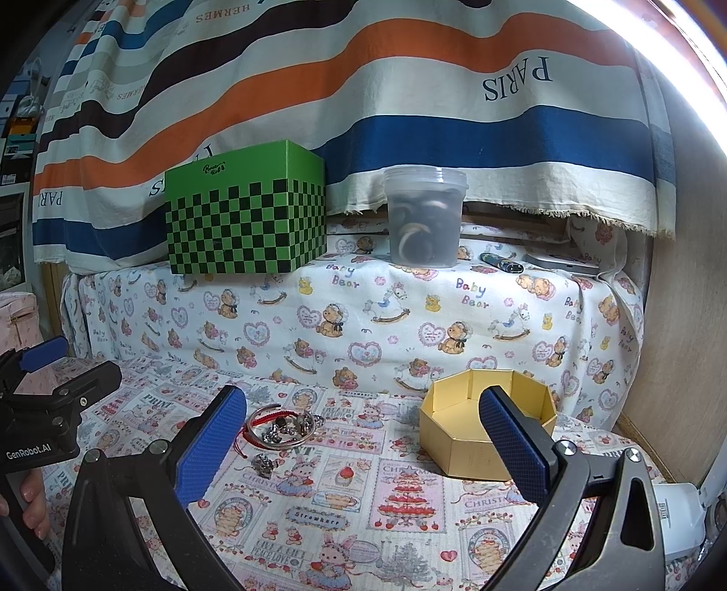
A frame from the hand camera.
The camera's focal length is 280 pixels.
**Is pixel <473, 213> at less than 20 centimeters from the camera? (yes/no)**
no

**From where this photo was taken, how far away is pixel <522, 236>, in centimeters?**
34 centimeters

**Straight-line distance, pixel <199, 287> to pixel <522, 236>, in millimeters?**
442 millimeters

